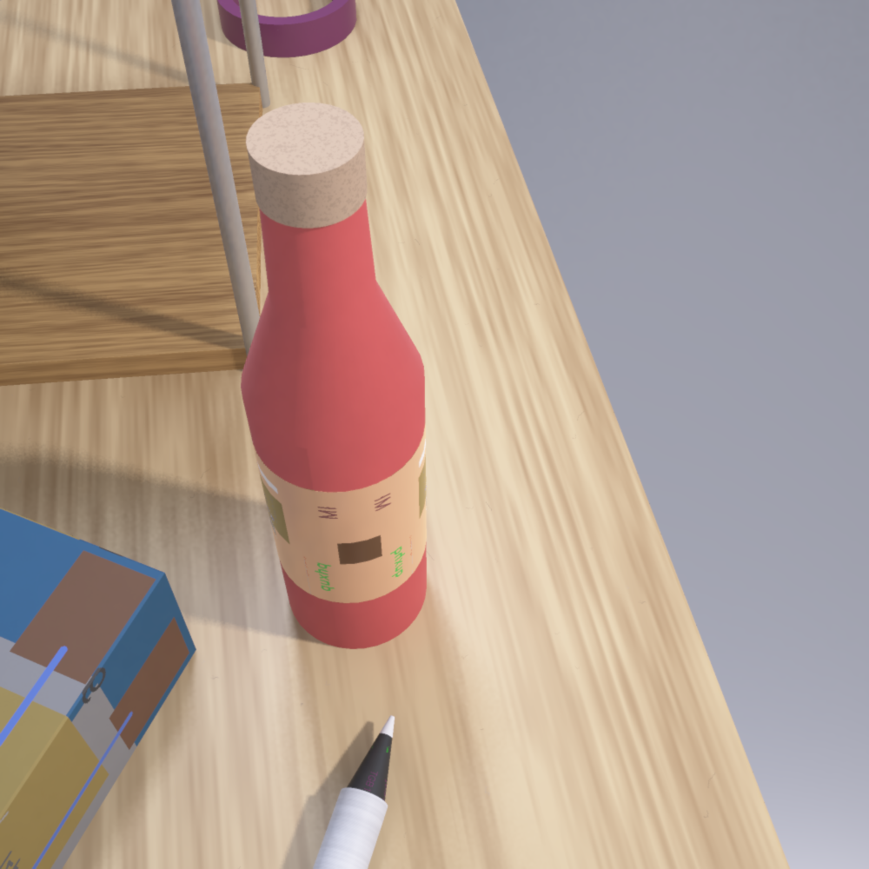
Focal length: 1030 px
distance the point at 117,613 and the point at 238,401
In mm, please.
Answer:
165 mm
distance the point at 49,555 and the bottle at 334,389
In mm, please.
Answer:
146 mm
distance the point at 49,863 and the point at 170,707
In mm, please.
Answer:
71 mm
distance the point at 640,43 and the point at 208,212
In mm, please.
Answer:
1900 mm
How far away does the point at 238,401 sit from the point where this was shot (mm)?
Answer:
507 mm
